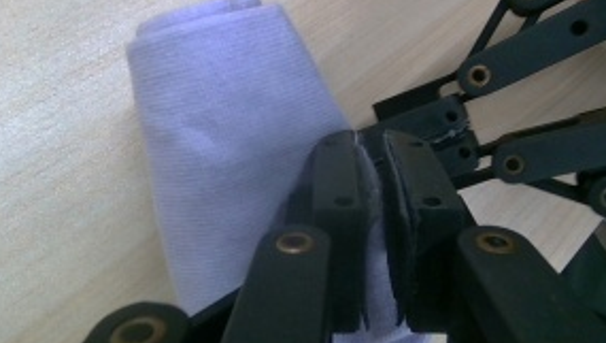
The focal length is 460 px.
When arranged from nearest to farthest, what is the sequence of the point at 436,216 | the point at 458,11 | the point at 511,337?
the point at 511,337, the point at 436,216, the point at 458,11

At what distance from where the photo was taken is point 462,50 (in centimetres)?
16.5

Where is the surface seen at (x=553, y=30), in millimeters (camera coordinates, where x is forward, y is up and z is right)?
(98, 31, 56)

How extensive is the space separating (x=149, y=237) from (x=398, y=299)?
2.87 inches

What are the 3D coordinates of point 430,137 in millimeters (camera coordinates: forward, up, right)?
(101, 8, 29)

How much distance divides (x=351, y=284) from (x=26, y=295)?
8.6 cm

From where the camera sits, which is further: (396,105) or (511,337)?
(396,105)

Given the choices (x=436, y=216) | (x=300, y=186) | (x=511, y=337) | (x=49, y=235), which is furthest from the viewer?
(x=49, y=235)

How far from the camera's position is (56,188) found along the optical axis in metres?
0.12

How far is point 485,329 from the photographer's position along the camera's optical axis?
0.198 ft

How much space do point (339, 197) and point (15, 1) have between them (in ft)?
0.32

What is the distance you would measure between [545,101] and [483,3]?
0.154 ft

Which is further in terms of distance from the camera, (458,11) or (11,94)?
(458,11)

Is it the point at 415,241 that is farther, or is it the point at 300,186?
the point at 300,186

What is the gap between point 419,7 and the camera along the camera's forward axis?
0.518ft

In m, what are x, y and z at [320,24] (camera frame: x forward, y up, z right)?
(0.144, 0.047, 0.006)

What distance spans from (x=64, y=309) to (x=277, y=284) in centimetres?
8.2

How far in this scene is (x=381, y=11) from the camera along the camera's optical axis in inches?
5.99

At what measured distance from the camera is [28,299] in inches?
4.63

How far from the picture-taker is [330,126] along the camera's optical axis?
0.10m

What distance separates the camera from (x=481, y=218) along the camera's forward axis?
16.7 centimetres

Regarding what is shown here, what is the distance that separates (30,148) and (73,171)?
0.44 inches

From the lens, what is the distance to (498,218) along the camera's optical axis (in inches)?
6.71
